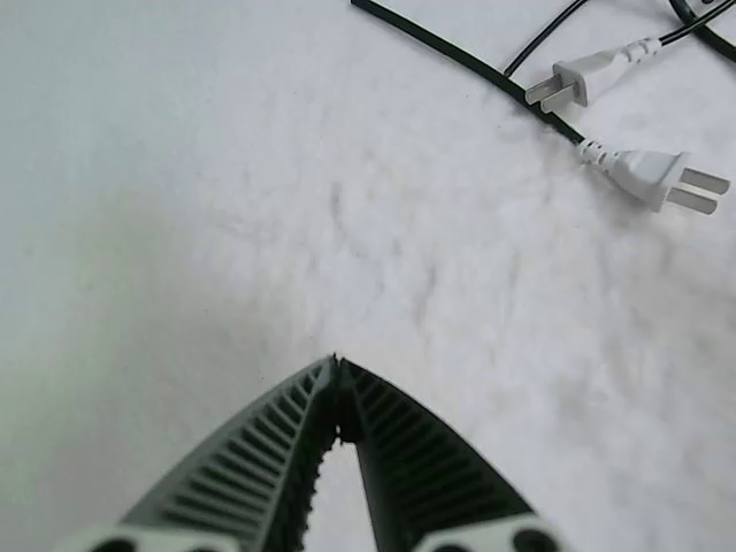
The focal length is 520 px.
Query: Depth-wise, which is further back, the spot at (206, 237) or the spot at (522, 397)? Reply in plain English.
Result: That's the spot at (206, 237).
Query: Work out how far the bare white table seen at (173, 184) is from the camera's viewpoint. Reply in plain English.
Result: 20.5 centimetres from the camera.
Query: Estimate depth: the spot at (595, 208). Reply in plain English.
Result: Maybe 18.0 centimetres.
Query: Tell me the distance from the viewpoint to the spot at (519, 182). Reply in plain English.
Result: Around 18.6 centimetres.
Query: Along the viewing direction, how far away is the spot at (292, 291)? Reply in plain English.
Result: Looks like 18.8 centimetres.
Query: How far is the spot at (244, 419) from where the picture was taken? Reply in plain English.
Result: About 10.2 centimetres from the camera.
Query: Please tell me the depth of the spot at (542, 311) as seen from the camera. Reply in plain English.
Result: It's about 17.5 centimetres away.
